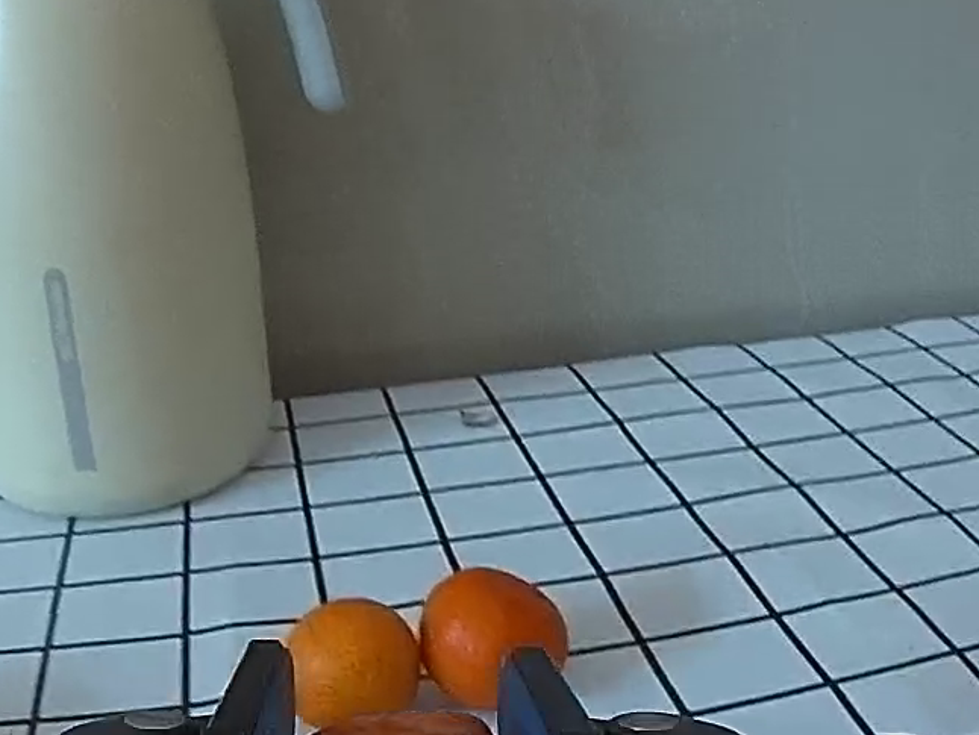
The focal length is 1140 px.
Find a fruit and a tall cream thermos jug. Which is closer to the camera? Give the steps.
Fruit: pixel (479, 614), depth ≈ 30.7 cm
Tall cream thermos jug: pixel (93, 218), depth ≈ 40.2 cm
Compare the depths: 30.7 < 40.2
Closer: fruit
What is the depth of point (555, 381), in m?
0.551
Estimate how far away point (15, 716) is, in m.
0.327
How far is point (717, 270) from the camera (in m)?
0.591
